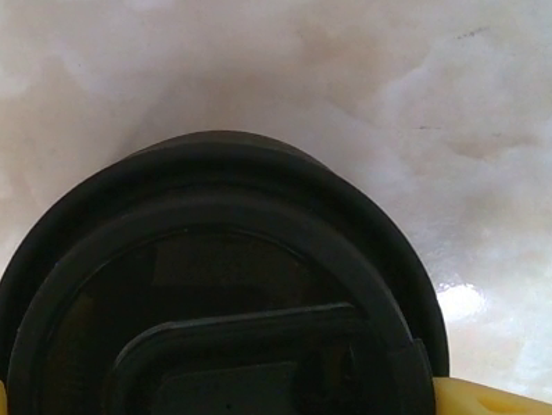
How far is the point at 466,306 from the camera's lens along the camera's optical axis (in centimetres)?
15.1

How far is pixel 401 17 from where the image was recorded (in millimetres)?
137

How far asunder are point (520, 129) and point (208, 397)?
10.3cm

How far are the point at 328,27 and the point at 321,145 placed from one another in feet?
0.096

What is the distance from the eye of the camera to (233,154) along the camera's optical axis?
0.318 feet

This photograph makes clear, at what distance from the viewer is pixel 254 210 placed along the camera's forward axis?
0.088 metres

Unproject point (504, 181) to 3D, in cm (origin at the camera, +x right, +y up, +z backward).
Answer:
(5.7, 0.7, -14.5)

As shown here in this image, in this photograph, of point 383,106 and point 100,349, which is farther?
point 383,106

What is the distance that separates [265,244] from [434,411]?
0.125ft

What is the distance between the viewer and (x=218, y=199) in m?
0.087

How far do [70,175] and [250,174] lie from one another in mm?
66

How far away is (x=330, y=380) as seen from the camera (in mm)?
92

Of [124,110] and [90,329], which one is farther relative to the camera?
[124,110]

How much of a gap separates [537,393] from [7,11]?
17.3 centimetres

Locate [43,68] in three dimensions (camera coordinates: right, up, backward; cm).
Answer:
(-6.1, 3.6, -13.6)

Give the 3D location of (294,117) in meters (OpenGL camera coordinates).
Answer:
(0.004, 0.023, -0.140)

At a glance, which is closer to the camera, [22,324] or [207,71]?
[22,324]

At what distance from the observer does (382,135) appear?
14.2 centimetres

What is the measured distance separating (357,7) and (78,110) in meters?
0.075

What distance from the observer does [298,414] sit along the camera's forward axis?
0.302 ft

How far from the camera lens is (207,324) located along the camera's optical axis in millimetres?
88
